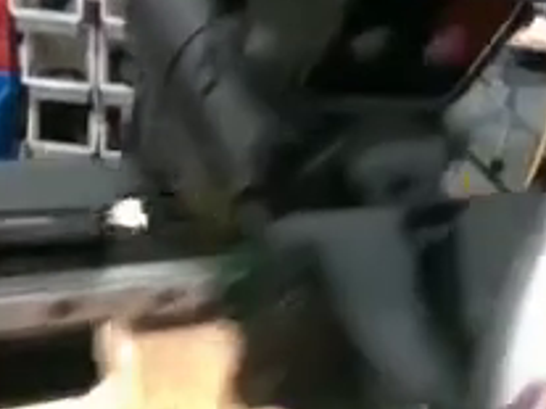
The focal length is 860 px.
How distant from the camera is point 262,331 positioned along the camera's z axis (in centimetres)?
19.2

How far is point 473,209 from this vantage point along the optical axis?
0.203 m

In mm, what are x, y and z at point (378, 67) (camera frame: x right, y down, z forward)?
(25, -31, 199)

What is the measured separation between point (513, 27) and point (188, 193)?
0.093m

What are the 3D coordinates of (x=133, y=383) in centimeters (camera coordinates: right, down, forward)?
(-8.7, 11.6, 57.3)

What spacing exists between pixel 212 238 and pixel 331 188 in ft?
0.103

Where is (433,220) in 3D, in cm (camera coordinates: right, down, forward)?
(3.8, 0.4, 20.2)

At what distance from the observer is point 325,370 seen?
0.194m

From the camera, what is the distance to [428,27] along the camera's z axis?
0.629 feet

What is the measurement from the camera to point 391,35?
191 mm

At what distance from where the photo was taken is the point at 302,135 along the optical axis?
21.2 cm

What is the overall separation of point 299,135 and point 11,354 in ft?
0.261

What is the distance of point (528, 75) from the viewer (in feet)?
11.837

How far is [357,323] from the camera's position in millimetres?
180

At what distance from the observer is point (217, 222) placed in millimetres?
218
